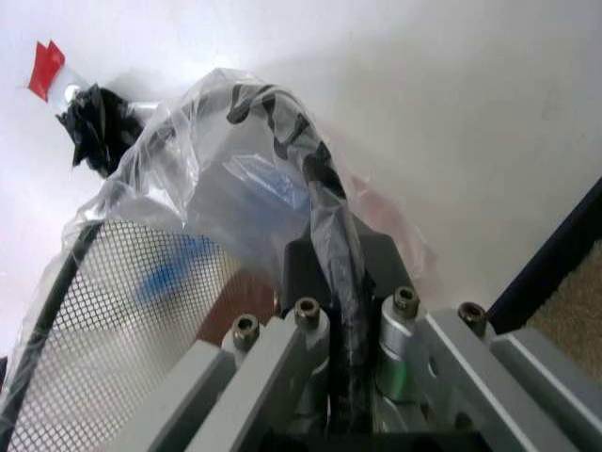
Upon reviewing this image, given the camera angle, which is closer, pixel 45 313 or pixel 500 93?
pixel 45 313

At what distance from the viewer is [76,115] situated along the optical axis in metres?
0.361

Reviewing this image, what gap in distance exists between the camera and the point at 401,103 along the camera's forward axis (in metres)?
0.371

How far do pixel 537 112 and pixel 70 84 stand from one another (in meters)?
0.582

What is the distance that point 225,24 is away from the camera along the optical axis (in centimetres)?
35.9

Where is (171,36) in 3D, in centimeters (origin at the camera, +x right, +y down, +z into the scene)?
(-15.1, -17.3, 36.6)

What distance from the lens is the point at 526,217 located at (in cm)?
40.0

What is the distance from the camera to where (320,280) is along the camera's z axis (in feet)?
0.346

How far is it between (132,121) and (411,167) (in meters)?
0.350

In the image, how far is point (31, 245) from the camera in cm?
46.1

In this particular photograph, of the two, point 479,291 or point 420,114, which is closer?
point 420,114

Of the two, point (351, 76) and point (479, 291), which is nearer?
point (351, 76)

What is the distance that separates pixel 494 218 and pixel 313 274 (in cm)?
39.1

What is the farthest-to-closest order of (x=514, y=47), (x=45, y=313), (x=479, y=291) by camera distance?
(x=479, y=291) > (x=514, y=47) > (x=45, y=313)

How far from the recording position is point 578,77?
351 millimetres

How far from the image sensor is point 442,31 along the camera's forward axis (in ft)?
1.138

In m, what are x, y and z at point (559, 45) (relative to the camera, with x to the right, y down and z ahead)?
(0.297, -0.155, 0.344)

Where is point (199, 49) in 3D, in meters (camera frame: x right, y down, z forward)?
(-0.118, -0.161, 0.368)

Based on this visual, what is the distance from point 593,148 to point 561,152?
36 millimetres

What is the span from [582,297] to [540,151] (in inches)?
6.06

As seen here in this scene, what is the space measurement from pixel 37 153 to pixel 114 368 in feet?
1.181

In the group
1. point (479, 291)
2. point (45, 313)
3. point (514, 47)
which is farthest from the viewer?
point (479, 291)

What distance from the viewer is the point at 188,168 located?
0.520 feet
